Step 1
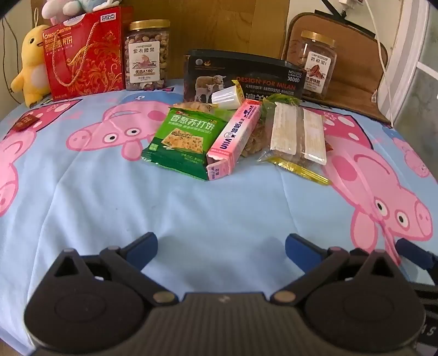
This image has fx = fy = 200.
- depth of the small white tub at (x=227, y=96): 277 mm.
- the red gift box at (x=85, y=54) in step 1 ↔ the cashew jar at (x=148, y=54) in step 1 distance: 147 mm.
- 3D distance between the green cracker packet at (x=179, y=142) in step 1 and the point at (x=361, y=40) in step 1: 623 mm.
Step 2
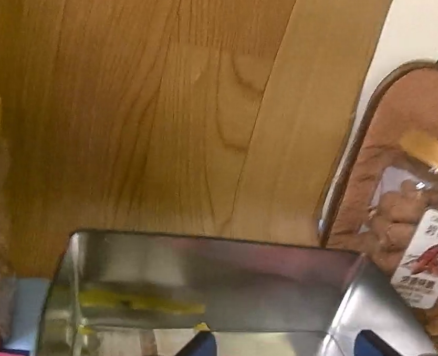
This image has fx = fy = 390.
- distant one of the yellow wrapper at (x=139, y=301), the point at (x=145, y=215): The point at (x=145, y=215).
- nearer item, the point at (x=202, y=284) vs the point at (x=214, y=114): The point at (x=202, y=284).
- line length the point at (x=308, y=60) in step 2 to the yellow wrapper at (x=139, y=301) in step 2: 235 mm.
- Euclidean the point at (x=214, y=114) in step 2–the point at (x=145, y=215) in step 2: 112 mm.
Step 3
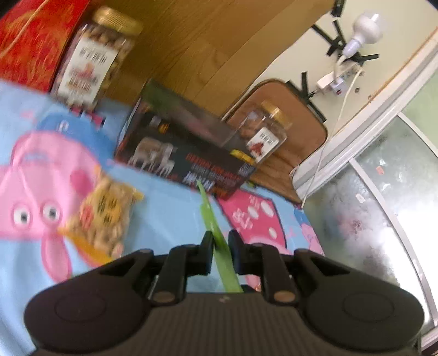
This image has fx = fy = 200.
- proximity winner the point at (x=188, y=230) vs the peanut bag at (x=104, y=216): The peanut bag at (x=104, y=216).
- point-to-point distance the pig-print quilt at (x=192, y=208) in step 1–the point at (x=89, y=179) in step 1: 114 mm.
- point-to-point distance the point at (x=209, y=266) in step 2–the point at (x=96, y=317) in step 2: 88 mm.
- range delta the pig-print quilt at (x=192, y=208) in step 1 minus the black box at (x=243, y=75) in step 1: -117 mm.
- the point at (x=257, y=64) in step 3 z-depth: 407 mm.
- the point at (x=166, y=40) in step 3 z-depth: 313 mm.
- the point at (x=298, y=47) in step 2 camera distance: 314 mm.
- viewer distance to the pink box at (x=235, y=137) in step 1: 205 mm.
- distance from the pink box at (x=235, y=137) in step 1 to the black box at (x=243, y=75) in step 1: 152 mm.
